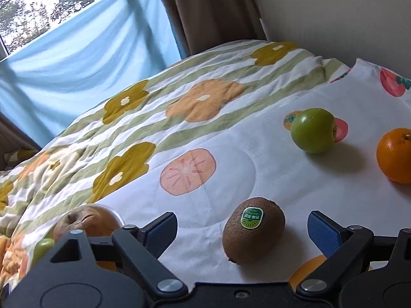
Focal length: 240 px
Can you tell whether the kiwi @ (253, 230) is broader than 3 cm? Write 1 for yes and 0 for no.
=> 1
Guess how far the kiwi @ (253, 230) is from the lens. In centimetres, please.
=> Around 19.6 cm.
